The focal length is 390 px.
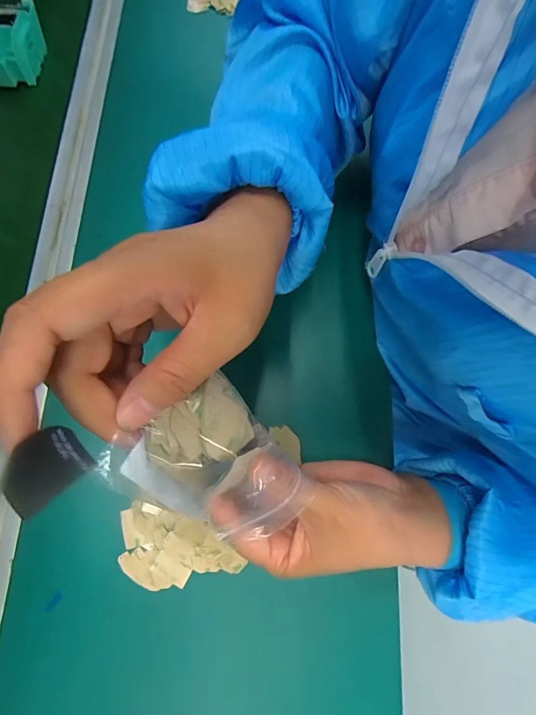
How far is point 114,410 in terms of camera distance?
154mm

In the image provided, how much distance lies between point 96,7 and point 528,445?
61.4cm

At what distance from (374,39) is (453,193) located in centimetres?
10.2

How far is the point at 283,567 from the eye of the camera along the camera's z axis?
0.733ft

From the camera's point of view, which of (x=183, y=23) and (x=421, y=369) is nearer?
(x=421, y=369)

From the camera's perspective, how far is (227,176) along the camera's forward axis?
0.619ft

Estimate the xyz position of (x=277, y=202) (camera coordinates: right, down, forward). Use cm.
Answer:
(0.4, -8.0, 20.5)

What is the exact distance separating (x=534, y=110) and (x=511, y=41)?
0.035 metres

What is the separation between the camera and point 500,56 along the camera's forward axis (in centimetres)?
15.2

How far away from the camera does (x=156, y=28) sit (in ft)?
1.505

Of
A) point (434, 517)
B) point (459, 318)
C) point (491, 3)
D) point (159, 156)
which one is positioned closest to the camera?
point (491, 3)

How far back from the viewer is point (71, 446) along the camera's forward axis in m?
0.140

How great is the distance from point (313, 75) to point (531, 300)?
0.641 ft

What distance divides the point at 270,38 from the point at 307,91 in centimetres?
4.5

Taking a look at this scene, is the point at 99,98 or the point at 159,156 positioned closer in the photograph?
the point at 159,156

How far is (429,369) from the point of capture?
264 millimetres

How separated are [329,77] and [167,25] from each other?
32.3cm

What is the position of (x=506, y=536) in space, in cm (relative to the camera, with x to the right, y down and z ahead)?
(14.3, 10.9, 23.9)

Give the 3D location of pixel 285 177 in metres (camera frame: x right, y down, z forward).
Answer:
(0.007, -0.084, 0.186)

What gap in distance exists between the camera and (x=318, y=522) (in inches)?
8.48

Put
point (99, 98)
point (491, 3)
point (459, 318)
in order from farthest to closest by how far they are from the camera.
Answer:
point (99, 98), point (459, 318), point (491, 3)

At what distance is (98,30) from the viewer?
42.6cm

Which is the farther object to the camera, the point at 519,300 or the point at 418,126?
the point at 418,126
